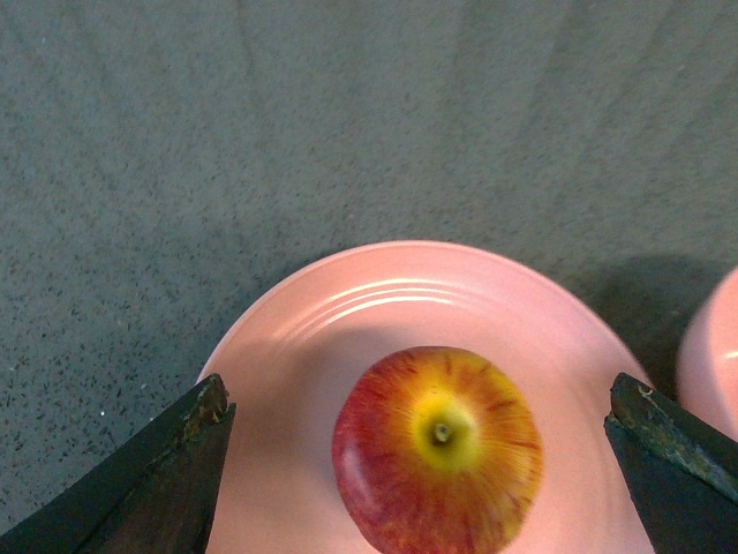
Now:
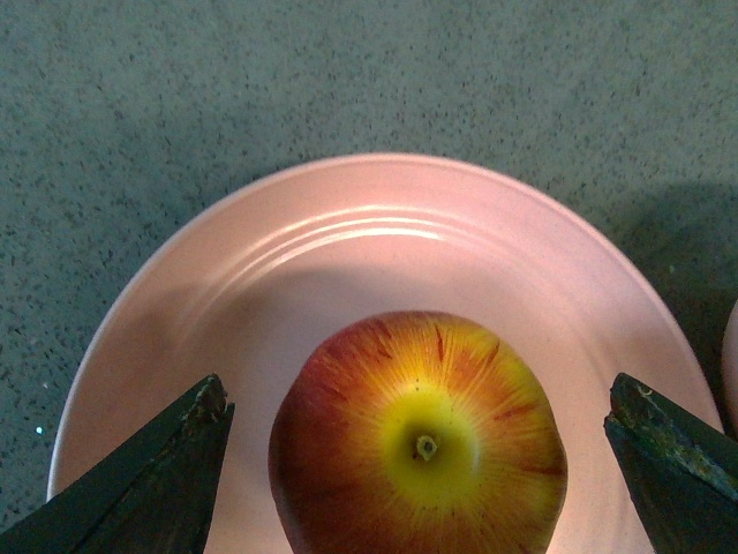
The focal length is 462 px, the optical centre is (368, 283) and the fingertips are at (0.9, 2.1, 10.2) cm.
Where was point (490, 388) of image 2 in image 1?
[483, 390]
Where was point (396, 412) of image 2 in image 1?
[421, 407]
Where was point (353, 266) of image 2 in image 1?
[384, 324]
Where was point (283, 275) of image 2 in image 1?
[331, 331]
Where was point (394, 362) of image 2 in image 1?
[418, 375]
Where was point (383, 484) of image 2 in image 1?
[414, 453]
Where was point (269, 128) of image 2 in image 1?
[315, 225]
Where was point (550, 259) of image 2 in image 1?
[533, 315]
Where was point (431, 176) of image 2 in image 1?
[440, 256]
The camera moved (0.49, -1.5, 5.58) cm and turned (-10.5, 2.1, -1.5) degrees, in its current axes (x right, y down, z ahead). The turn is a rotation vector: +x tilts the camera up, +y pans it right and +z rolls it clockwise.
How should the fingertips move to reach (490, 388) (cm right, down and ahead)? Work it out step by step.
In image 1: (483, 390)
Lens distortion: small
With the camera's turn undone = (483, 390) rotated by (10.5, -2.1, 1.5) degrees = (461, 306)
Shift in y = 306 - 388 = -82 px
Pixels from centre = 306 - 283 = 23 px
Depth = (focal length * move down - pixels from centre * move ahead) / shift = (462 * (-1.5) - 23 * 5.58) / (-82) = (-693 - 128.34) / (-82) = -821.34 / (-82) = 10.0 cm
Right of the camera = (x - centre x) * depth / focal length = (490 - 368) * 10.0 / 462 = 2.6 cm
Down from the camera = (y - centre y) * depth / focal length = (388 - 283) * 10.0 / 462 = 2.3 cm
Offset = (right, down, depth) - fingertips = (2.6, 2.3, 10.0) - (0.9, 2.1, 10.2) = (1.7, 0.2, -0.2) cm
If I closed now, would that point be between the fingertips? yes
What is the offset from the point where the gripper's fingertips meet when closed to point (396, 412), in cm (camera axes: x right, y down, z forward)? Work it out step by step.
In image 1: (421, 407)
Lens distortion: small
With the camera's turn undone = (421, 407) rotated by (10.5, -2.1, 1.5) degrees = (400, 320)
Shift in y = 320 - 412 = -92 px
Pixels from centre = 320 - 283 = 37 px
Depth = (focal length * move down - pixels from centre * move ahead) / shift = (462 * (-1.5) - 37 * 5.58) / (-92) = (-693 - 206.46) / (-92) = -899.46 / (-92) = 9.8 cm
Right of the camera = (x - centre x) * depth / focal length = (396 - 368) * 9.8 / 462 = 0.6 cm
Down from the camera = (y - centre y) * depth / focal length = (412 - 283) * 9.8 / 462 = 2.7 cm
Offset = (right, down, depth) - fingertips = (0.6, 2.7, 9.8) - (0.9, 2.1, 10.2) = (-0.3, 0.6, -0.4) cm
If I closed now, would that point be between the fingertips? yes
